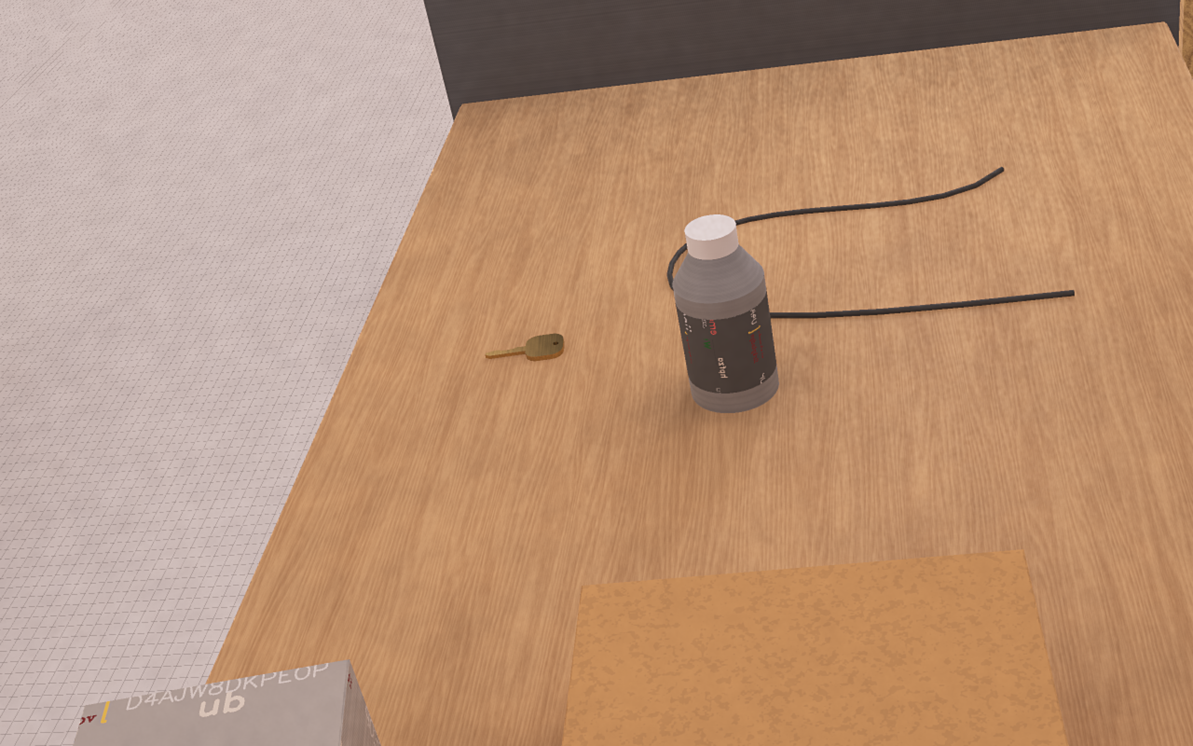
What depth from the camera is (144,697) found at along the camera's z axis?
0.703 meters

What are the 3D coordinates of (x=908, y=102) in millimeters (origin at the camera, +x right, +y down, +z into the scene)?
(252, -219, 1253)

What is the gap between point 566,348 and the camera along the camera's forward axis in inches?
40.87

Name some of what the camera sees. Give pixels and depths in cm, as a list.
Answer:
- bottle [724,320]: 90.6 cm

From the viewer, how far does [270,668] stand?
2.714ft

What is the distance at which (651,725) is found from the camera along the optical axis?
2.081 ft

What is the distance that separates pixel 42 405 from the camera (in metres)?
2.651

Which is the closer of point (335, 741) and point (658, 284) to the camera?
point (335, 741)

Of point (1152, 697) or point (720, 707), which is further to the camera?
point (1152, 697)

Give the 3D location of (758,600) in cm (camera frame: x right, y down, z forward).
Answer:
(7.1, 10.0, 68.5)

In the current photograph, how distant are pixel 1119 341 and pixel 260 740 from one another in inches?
22.07

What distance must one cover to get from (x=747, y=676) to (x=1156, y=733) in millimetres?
193

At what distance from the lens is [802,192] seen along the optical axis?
1.159 m

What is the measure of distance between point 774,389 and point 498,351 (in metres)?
0.201

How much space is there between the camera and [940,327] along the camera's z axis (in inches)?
38.57

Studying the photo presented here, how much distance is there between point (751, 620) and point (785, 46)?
78.1 centimetres

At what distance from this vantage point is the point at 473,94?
1406mm

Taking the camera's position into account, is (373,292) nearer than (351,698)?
No
